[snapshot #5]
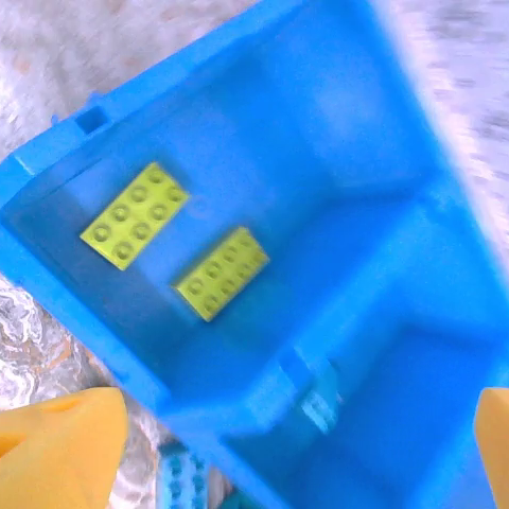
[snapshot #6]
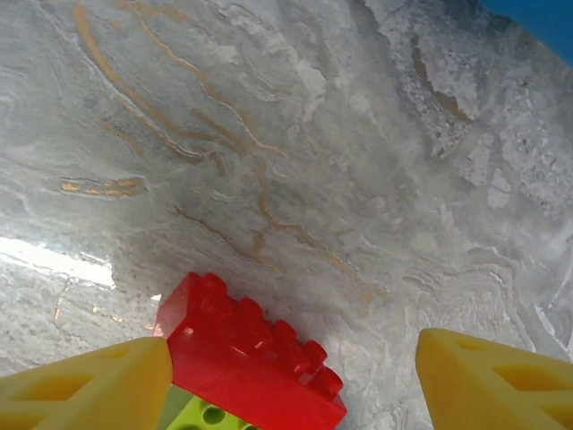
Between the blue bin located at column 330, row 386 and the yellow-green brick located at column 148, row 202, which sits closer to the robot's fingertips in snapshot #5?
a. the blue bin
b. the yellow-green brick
b

